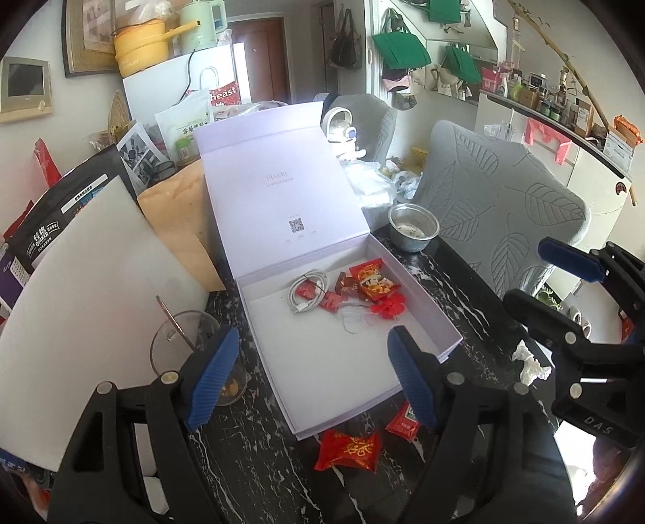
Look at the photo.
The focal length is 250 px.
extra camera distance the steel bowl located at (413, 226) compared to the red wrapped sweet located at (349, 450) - 10.3 inches
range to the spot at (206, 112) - 22.0 inches
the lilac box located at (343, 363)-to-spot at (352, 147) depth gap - 9.9 inches
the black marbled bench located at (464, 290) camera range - 14.3 inches
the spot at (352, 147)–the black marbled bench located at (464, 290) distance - 16.0 inches
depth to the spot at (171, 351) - 9.0 inches
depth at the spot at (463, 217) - 19.3 inches
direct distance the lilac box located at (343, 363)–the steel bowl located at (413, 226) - 11.9 inches
